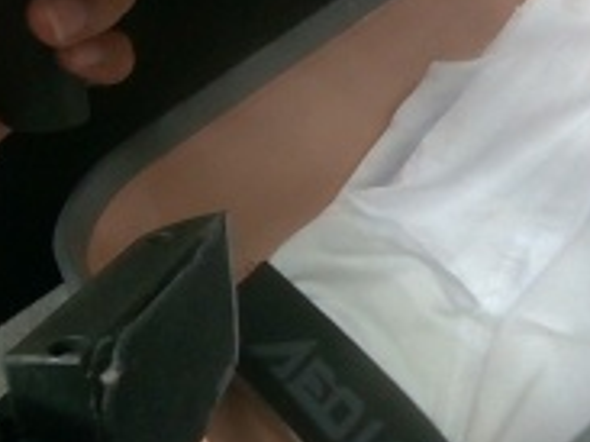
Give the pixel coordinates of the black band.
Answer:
(353, 440)

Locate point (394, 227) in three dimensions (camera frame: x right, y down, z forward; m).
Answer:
(0.040, 0.003, 0.279)

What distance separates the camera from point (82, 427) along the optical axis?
0.221 ft

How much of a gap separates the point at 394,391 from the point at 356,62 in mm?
132

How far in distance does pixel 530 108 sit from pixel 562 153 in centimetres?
2.3

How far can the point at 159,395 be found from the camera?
3.02 inches

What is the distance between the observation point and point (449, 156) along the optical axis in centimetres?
28.0

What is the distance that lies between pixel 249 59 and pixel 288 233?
0.245ft

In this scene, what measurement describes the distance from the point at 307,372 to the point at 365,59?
0.126 m

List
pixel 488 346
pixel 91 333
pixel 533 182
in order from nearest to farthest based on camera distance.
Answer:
pixel 91 333 < pixel 488 346 < pixel 533 182

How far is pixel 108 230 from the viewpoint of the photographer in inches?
10.54

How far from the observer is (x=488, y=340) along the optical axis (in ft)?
0.772

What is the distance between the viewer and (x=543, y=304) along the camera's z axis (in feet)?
0.752

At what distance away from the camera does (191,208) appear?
0.284 metres

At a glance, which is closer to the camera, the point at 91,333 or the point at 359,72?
the point at 91,333

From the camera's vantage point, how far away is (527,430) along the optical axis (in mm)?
215

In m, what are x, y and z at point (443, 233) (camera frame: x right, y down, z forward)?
(0.058, 0.005, 0.270)
